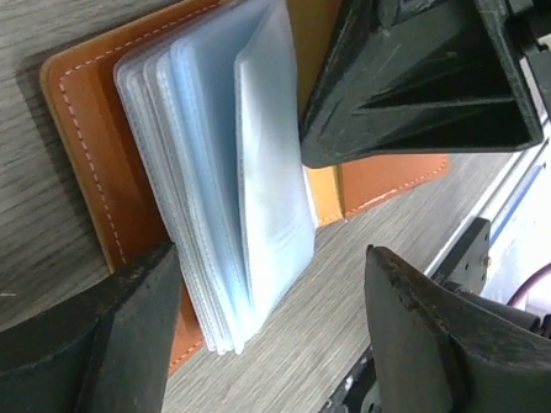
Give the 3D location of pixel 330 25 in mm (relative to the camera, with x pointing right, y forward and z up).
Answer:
(18, 174, 60)

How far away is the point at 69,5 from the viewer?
0.385 feet

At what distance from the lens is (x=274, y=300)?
175mm

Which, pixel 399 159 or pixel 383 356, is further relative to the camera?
pixel 399 159

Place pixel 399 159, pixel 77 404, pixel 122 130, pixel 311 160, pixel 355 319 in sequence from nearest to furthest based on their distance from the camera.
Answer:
pixel 77 404 → pixel 122 130 → pixel 311 160 → pixel 399 159 → pixel 355 319

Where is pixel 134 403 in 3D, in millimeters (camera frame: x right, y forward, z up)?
(-27, 103, -38)

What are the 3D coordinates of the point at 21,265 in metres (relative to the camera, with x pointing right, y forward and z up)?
(-0.059, 0.124, -0.014)

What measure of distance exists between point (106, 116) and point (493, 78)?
10.1 centimetres

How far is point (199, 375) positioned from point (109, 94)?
106mm

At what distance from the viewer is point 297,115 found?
6.84 inches

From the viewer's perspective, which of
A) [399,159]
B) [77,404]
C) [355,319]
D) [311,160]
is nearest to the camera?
[77,404]

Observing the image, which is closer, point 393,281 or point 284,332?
point 393,281

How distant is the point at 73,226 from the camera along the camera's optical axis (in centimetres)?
13.2

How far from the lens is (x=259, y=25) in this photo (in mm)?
144

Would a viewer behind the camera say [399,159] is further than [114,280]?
Yes

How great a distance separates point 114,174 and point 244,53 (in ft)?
0.148

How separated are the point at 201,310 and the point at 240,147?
0.165 ft

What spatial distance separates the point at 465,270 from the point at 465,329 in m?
0.323

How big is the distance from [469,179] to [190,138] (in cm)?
29.3

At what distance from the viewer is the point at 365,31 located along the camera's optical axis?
13.3 centimetres

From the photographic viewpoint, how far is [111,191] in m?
0.133

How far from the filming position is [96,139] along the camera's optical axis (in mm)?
126

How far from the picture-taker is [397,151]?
17.4 cm
